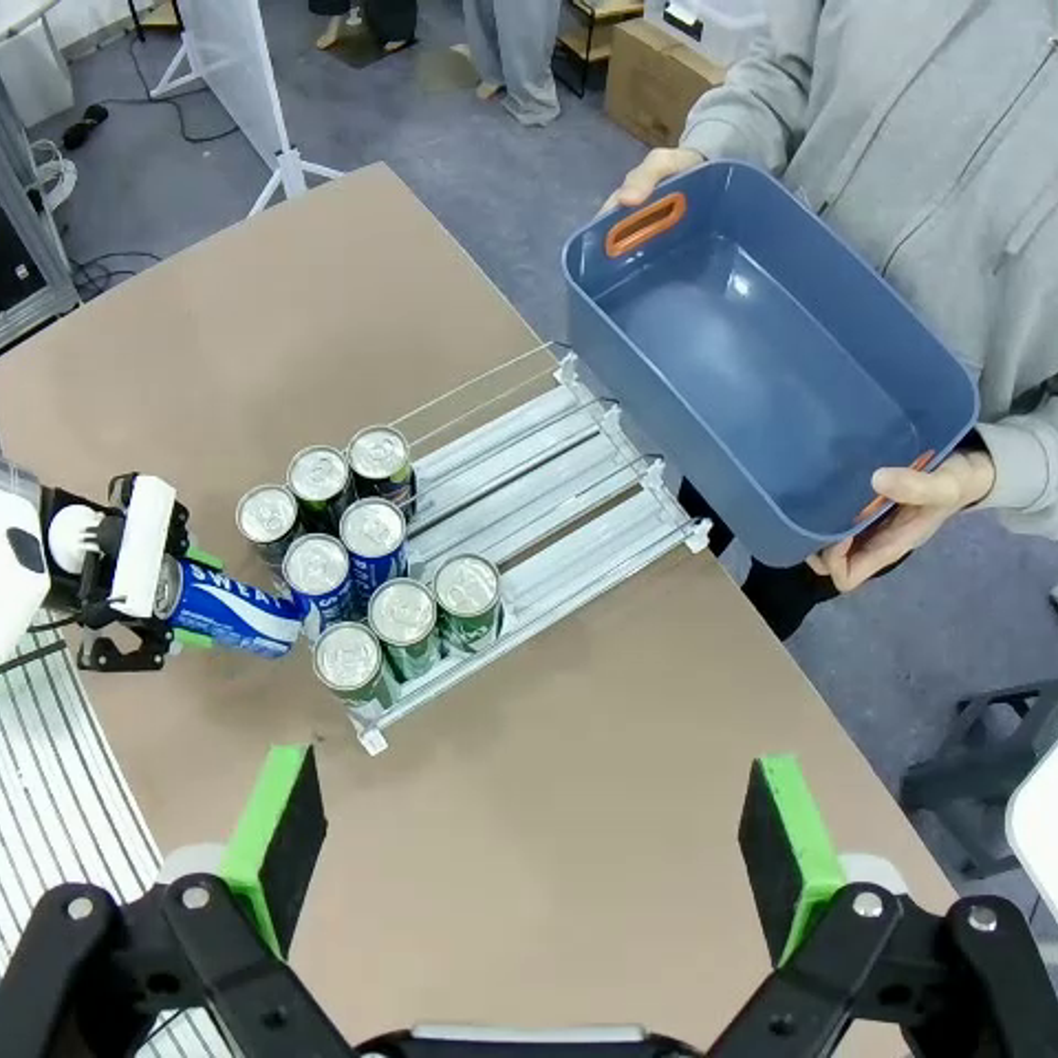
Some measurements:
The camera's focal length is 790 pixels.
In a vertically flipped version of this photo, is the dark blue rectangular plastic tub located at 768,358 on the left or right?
Right.

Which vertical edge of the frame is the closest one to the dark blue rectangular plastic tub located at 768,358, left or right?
Right.

